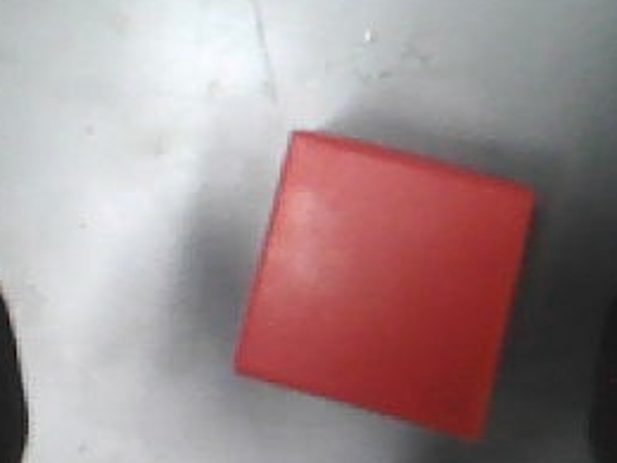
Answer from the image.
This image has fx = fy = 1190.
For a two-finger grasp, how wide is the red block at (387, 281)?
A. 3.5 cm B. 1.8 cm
A.
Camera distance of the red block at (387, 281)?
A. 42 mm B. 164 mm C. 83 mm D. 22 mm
B.
